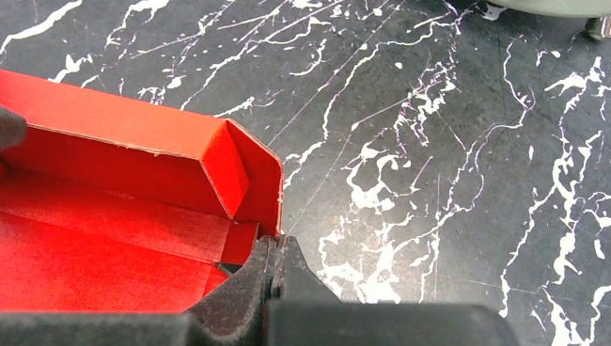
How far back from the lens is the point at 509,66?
11.6 in

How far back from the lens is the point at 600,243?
9.5 in

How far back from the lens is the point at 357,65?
10.8 in

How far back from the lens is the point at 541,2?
11.1 in

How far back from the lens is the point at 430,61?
11.3 in

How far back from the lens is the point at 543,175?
10.1 in

